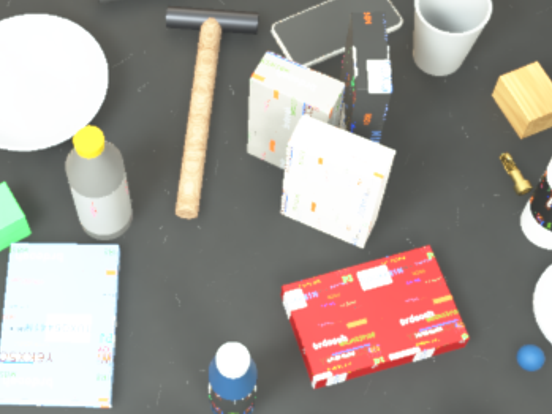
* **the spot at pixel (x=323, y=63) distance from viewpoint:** 5 ft
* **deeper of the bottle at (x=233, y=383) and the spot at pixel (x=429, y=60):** the spot at pixel (x=429, y=60)
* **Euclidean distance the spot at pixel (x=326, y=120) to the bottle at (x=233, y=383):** 1 ft
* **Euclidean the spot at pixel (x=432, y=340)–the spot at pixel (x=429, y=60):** 1 ft
